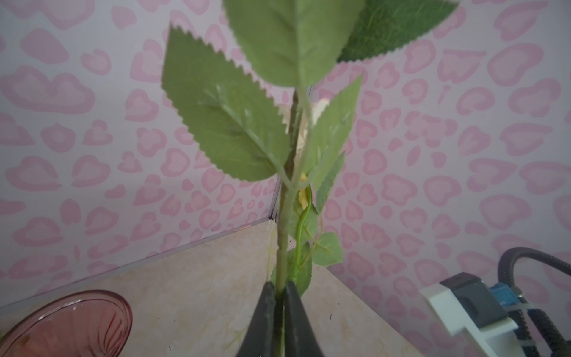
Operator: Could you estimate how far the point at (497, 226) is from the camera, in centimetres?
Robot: ~43.1 centimetres.
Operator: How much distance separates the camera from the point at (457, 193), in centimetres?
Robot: ~47.0 centimetres.
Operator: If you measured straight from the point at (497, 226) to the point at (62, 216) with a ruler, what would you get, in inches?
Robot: ~35.4 inches.
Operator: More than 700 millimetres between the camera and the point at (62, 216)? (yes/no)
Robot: No.
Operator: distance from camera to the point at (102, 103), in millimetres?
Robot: ~371 millimetres.
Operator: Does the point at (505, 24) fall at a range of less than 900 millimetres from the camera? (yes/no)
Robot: Yes.
